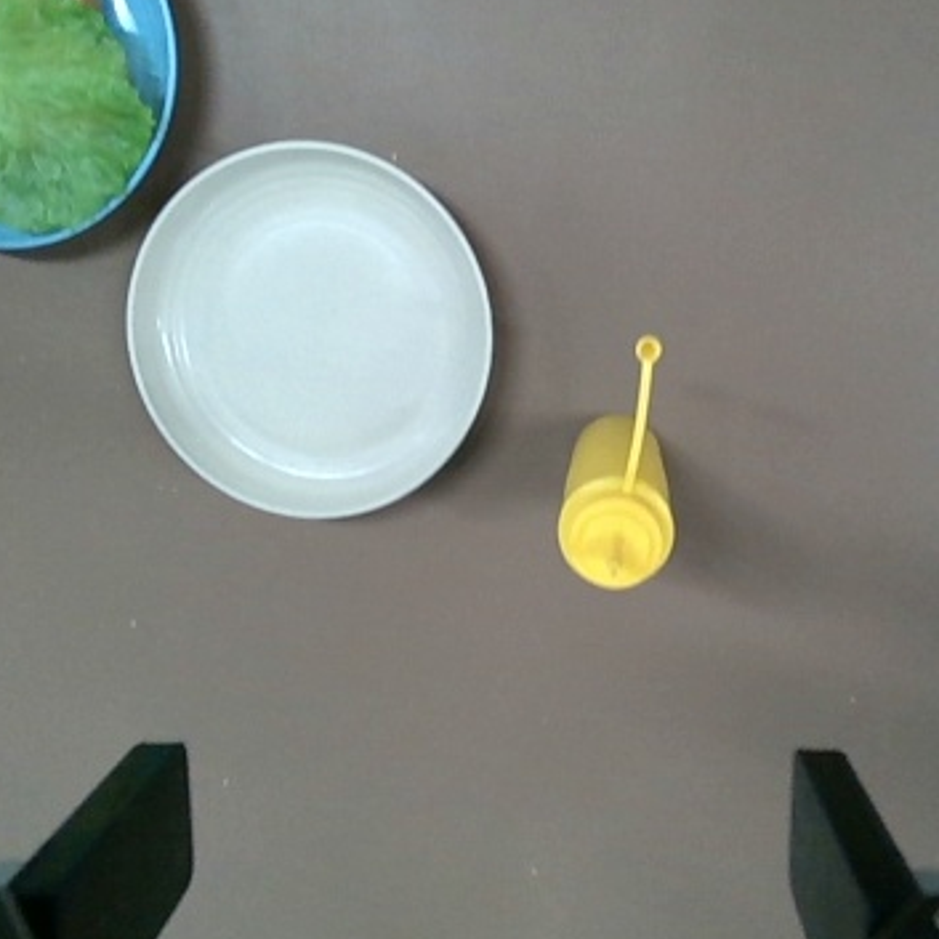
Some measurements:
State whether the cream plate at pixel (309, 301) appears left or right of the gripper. left
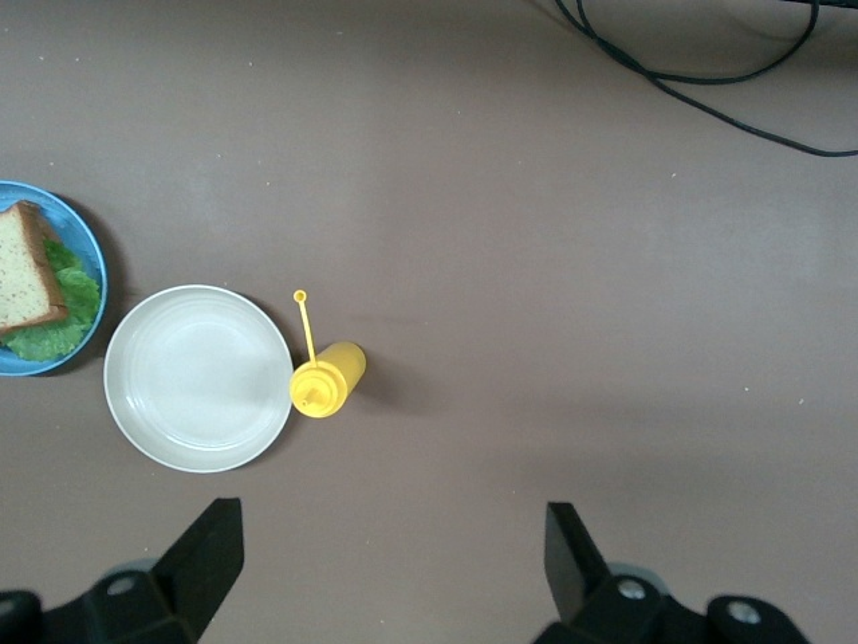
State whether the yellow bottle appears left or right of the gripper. left
